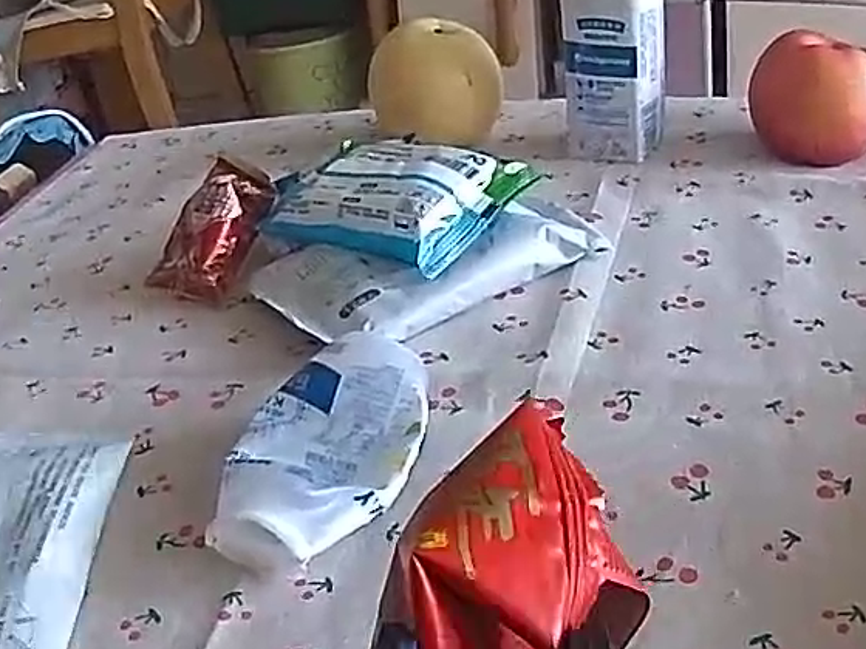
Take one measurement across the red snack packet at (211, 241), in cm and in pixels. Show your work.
Real span: about 6.7 cm
Edge pixels: (184, 297), (248, 168)
Span in pixels = sqrt((248 - 184)^2 + (297 - 168)^2) = 144 px
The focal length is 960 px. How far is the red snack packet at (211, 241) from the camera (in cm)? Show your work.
Depth = focal length * real span / span in pixels = 960 * 6.7 / 144 = 44.7 cm
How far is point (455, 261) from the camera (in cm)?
39.3
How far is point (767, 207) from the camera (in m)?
0.451
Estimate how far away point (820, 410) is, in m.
0.322
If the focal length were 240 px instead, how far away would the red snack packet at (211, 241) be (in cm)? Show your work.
Depth = focal length * real span / span in pixels = 240 * 6.7 / 144 = 11.2 cm
